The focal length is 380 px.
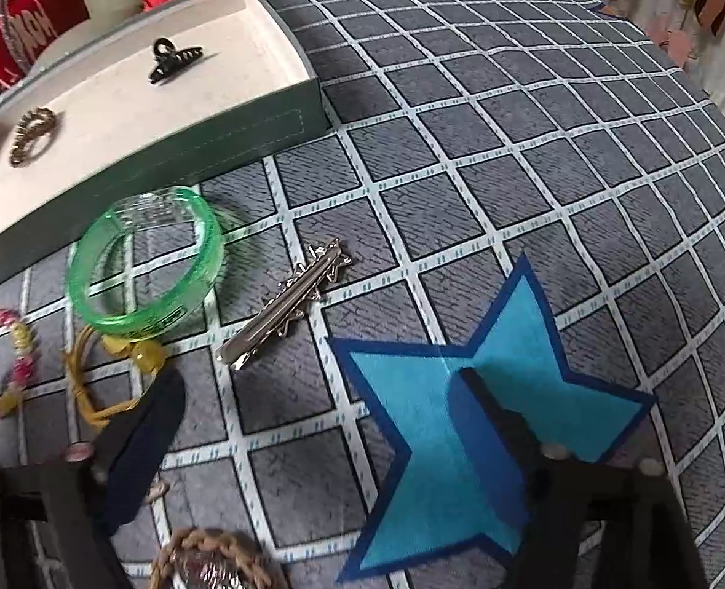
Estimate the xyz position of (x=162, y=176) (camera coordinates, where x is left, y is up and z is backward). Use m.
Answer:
(0.094, 0.055, -0.155)

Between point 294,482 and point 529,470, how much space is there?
0.080 meters

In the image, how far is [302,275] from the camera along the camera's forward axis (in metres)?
0.143

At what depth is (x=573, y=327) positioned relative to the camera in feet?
0.442

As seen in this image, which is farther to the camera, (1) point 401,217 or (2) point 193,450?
(1) point 401,217

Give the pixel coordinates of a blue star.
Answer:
(447, 438)

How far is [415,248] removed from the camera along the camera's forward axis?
0.493 ft

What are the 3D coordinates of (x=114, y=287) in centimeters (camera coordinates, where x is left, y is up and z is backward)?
(11.5, 0.2, -14.9)

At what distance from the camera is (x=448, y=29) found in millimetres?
224

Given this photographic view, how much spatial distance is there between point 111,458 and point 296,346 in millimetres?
82

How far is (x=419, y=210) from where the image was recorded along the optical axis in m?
0.158

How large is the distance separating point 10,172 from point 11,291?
128mm

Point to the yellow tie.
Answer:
(110, 377)

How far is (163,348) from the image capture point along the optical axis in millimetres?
132

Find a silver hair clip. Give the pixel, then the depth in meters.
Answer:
[286,306], 0.140 meters

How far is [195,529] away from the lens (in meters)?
0.107

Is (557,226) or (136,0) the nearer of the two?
(557,226)

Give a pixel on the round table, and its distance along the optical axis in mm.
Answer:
[570,131], 178 mm

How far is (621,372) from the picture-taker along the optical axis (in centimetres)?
12.6

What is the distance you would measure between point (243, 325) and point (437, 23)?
25.6 centimetres

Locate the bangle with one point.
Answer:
(147,263)

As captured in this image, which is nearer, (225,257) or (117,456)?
(117,456)
